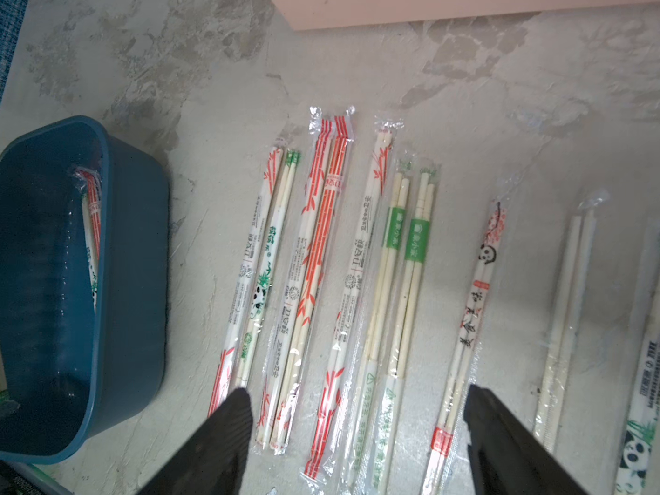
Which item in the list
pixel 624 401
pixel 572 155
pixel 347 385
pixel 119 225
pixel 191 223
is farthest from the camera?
pixel 191 223

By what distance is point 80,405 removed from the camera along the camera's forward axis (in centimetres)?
32.8

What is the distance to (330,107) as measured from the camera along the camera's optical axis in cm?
25.7

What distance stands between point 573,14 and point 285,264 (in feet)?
0.857

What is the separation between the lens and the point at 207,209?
29.9 cm

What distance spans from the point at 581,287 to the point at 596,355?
0.037 m

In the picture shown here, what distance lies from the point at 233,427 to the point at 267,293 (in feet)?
0.588

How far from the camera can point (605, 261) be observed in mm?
169

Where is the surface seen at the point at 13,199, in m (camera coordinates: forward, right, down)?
(0.328, -0.299, -0.044)

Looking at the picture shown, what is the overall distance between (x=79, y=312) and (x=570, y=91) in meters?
0.466

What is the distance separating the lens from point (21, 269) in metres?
0.330

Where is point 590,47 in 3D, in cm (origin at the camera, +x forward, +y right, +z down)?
(18.2, 16.8, -12.0)

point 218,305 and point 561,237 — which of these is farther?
point 218,305

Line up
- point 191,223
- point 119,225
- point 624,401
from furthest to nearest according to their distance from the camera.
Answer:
point 191,223 → point 119,225 → point 624,401

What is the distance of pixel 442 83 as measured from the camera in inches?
8.67

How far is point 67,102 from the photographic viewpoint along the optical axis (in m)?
0.409

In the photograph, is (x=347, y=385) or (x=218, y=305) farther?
(x=218, y=305)

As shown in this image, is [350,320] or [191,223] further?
[191,223]

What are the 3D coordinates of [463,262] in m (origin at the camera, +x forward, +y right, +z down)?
(0.202, 0.089, 0.009)

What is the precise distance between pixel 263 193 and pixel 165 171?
0.415 feet

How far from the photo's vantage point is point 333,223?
243 mm

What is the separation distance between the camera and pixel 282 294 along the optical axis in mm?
255

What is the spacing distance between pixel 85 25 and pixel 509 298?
556 millimetres
